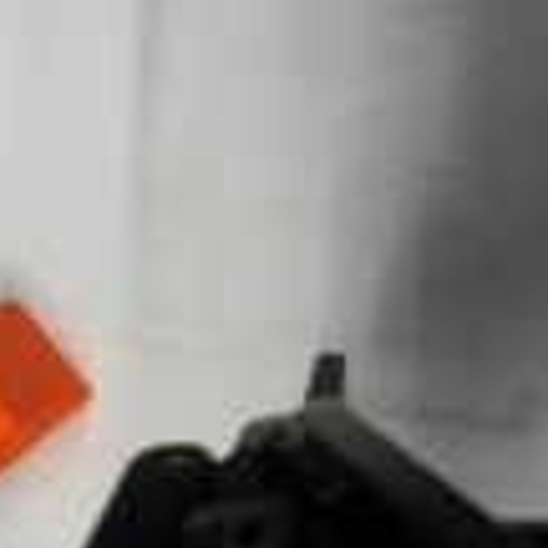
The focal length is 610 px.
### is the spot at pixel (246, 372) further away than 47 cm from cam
no

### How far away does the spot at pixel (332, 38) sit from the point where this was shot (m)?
0.26

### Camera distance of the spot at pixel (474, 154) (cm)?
25

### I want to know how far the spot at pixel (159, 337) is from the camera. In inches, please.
11

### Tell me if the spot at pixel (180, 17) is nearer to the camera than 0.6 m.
yes

